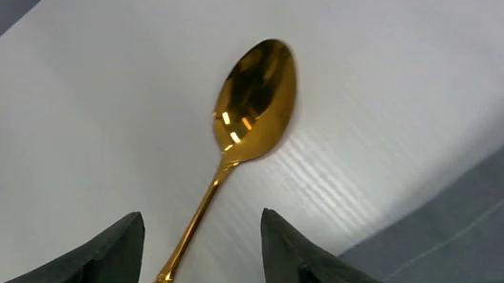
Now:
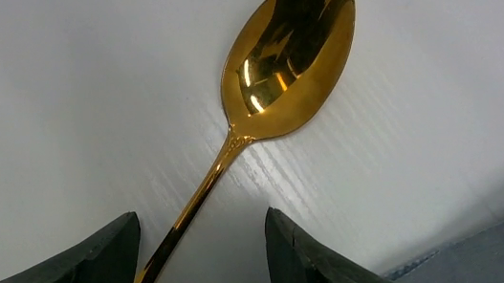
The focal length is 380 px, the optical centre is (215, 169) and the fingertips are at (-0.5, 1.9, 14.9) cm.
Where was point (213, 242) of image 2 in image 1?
[217, 238]
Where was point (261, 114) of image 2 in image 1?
[240, 143]
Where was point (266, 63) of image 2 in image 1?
[237, 110]
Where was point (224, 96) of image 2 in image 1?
[215, 132]
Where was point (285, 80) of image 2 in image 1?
[249, 122]
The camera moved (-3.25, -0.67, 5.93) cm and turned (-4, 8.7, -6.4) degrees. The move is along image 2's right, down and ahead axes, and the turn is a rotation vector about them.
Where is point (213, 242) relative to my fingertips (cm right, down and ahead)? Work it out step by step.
Match in image 1: (217, 238)
Lens distortion: small
With the camera's turn undone = (217, 238) rotated by (4, -8.7, 6.4) degrees = (153, 208)
Parallax in x = 153 - 213 = -60 px
Pixels from centre = 153 - 215 = -62 px
Depth = (focal length · move right - pixels from centre · move ahead) / parallax = (380 · (-3.25) - (-62) · 5.93) / (-60) = (-1235 - (-367.66)) / (-60) = -867.34 / (-60) = 14.5 cm
Right of the camera = (x - centre x) · depth / focal length = (213 - 215) · 14.5 / 380 = -0.1 cm
Down from the camera = (y - centre y) · depth / focal length = (242 - 169) · 14.5 / 380 = 2.8 cm
Offset = (right, down, depth) - fingertips = (-0.1, 2.8, 14.5) - (-0.5, 1.9, 14.9) = (0.4, 0.9, -0.4) cm
Between the fingers? yes
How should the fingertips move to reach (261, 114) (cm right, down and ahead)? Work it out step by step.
Match in image 1: (240, 143)
Lens distortion: small
With the camera's turn undone = (240, 143) rotated by (4, -8.7, 6.4) degrees = (187, 116)
Parallax in x = 187 - 261 = -74 px
Pixels from centre = 187 - 215 = -28 px
Depth = (focal length · move right - pixels from centre · move ahead) / parallax = (380 · (-3.25) - (-28) · 5.93) / (-74) = (-1235 - (-166.04)) / (-74) = -1068.96 / (-74) = 14.4 cm
Right of the camera = (x - centre x) · depth / focal length = (261 - 215) · 14.4 / 380 = 1.7 cm
Down from the camera = (y - centre y) · depth / focal length = (114 - 169) · 14.4 / 380 = -2.1 cm
Offset = (right, down, depth) - fingertips = (1.7, -2.1, 14.4) - (-0.5, 1.9, 14.9) = (2.2, -4.0, -0.5) cm
Between the fingers? no
